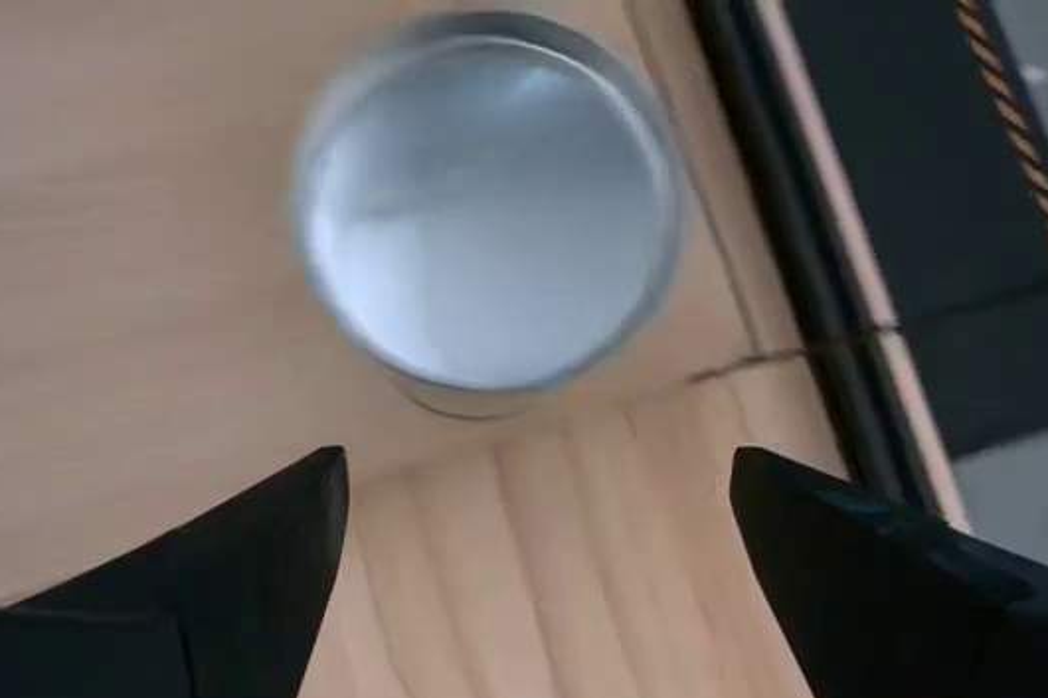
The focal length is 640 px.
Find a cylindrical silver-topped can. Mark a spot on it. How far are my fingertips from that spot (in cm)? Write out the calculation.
Where the fingertips would meet: pixel (549, 469), depth ≈ 10.9 cm
Cylindrical silver-topped can: pixel (487, 186), depth ≈ 11.2 cm
Ahead = object depth - fingertip depth = 11.2 - 10.9 = 0.3 cm
Right of the fingertips ≈ -1.1 cm
Down from the fingertips ≈ -4.9 cm
Distance = √(ahead² + right² + down²) = √(0.3² + (-1.1)² + (-4.9)²) = 5.0 cm
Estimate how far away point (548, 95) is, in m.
0.114
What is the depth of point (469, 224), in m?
0.111
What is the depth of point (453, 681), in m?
0.232
